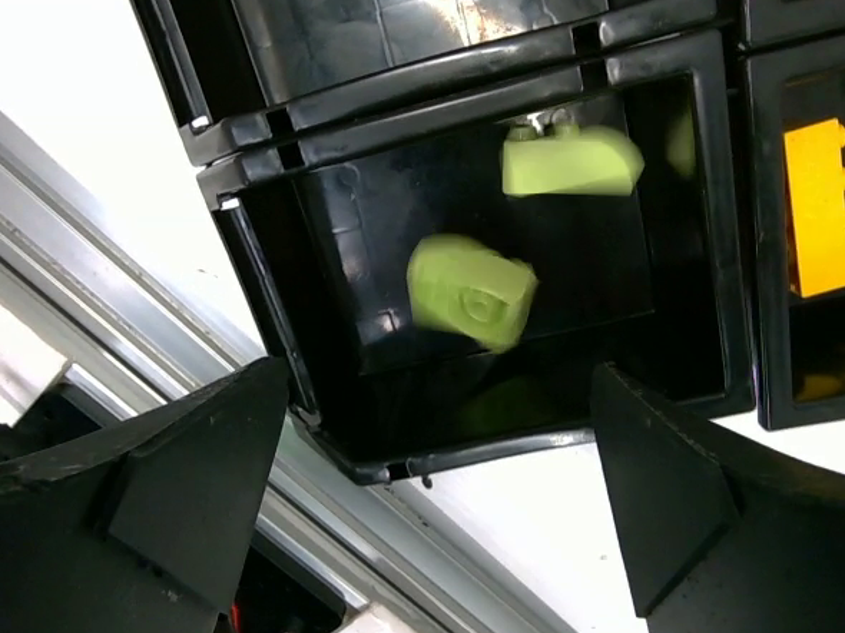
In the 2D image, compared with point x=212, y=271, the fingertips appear lower.
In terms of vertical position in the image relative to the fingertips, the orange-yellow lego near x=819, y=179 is further up.
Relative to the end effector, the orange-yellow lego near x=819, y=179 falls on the right.
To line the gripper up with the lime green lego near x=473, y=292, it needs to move 1.1 cm to the right.
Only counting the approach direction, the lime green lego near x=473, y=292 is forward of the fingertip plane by 6.8 cm.
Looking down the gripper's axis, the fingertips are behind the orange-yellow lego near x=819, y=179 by 8.4 cm.
